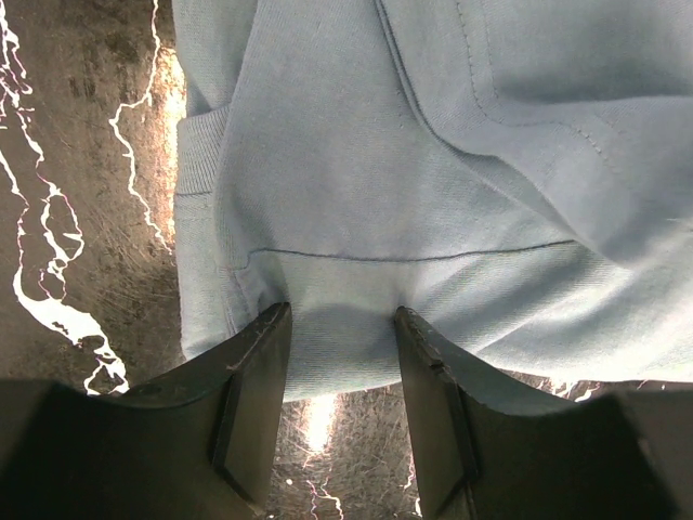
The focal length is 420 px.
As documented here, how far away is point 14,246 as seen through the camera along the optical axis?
13.5 centimetres

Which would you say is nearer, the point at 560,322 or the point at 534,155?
the point at 534,155

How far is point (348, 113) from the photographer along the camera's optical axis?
0.388 ft

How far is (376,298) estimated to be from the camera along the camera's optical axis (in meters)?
0.144

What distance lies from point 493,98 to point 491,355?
92 millimetres

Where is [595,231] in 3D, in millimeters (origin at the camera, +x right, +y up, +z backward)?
(81, 11, -137)

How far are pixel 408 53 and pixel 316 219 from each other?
5.3 centimetres

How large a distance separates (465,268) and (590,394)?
0.119m

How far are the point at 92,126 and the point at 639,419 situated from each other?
0.141 meters

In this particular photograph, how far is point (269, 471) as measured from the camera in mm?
117

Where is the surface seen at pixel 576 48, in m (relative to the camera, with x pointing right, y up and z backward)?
(0.065, 0.061, -0.118)

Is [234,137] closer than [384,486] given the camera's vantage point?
Yes

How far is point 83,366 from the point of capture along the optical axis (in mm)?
161

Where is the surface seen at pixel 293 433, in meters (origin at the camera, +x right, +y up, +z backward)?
(-0.025, -0.078, -0.193)

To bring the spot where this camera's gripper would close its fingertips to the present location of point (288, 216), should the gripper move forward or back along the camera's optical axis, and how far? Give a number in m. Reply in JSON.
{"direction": "back", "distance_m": 0.021}

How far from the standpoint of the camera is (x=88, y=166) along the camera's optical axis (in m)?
0.126

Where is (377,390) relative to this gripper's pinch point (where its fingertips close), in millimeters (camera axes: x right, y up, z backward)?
(15, -37, -37)

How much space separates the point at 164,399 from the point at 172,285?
89 mm

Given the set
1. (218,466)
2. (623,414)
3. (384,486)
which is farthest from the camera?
(384,486)

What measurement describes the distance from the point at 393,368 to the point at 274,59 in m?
0.108

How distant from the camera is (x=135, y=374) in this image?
0.544ft

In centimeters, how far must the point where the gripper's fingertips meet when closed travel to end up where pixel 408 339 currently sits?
3.2

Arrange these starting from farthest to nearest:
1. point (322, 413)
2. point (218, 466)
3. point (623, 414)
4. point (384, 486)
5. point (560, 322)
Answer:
point (384, 486) → point (322, 413) → point (560, 322) → point (218, 466) → point (623, 414)

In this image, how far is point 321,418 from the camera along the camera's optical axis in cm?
19.1

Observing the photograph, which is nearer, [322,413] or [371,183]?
[371,183]

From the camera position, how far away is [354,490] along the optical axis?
219 millimetres

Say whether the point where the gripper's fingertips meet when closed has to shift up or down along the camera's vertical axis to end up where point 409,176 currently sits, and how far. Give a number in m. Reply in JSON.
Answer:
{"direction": "up", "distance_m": 0.046}
